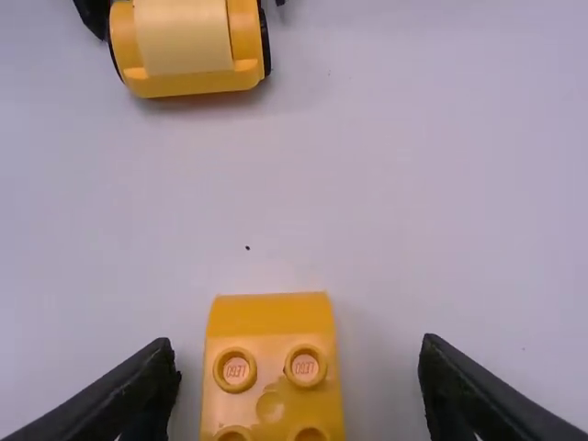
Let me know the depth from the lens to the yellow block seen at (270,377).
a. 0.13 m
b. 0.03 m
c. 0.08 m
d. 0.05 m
c
